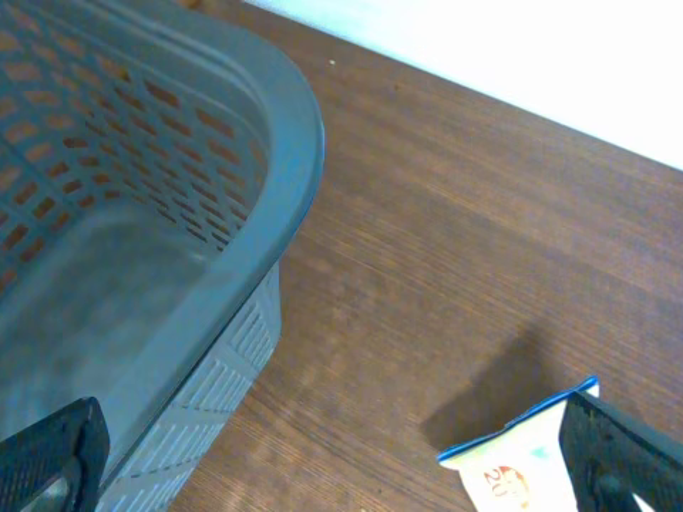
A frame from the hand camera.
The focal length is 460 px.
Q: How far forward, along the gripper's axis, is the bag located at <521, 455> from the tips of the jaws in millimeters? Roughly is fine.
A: about 182 mm
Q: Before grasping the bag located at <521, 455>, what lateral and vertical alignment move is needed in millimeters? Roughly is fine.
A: 142 mm right, 223 mm down
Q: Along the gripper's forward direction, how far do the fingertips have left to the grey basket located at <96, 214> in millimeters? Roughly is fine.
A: about 349 mm
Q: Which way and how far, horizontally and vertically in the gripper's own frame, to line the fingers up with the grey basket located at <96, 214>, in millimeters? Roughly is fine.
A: 236 mm left, 87 mm down
